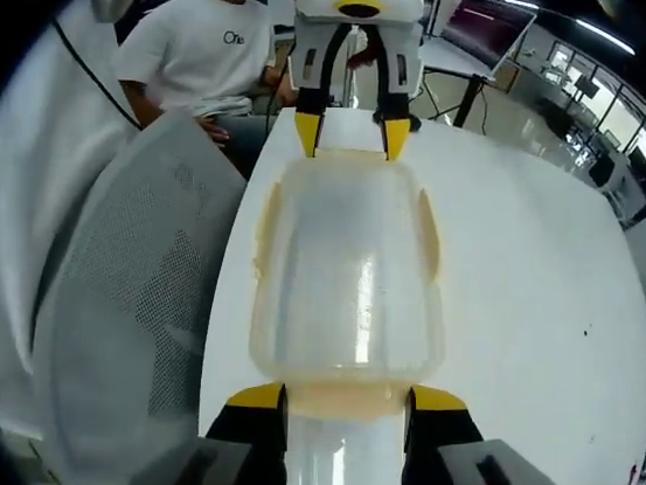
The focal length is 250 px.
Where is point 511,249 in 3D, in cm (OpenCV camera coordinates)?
(29.6, 0.5, 30.6)

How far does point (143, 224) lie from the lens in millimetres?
224

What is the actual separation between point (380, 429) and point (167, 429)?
23.8 cm

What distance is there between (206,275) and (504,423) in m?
0.43

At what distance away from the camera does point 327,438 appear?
18.9 centimetres

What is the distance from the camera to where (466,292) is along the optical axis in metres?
0.27

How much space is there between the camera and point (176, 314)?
249 mm

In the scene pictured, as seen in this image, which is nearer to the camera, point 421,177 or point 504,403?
point 504,403

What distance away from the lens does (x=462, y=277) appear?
28.2 cm

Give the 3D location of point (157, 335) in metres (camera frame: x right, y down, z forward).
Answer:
(-0.189, 0.099, 0.215)

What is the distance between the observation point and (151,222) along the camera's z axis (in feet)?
0.77

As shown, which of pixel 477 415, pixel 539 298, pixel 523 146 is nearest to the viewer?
pixel 477 415

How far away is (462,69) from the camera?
39.9 centimetres

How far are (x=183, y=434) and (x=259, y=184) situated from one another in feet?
1.19

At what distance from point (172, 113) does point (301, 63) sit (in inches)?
8.57

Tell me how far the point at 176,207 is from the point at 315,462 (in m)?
0.33

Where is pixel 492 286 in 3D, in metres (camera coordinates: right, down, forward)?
(0.230, 0.057, 0.274)

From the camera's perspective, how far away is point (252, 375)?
8.83 inches

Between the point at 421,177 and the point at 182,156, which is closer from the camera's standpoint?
the point at 182,156

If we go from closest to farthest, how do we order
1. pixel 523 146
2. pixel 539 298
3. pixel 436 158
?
pixel 539 298, pixel 436 158, pixel 523 146

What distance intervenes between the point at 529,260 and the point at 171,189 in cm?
53.5

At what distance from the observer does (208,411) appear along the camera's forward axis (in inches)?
7.82

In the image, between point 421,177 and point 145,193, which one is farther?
point 421,177
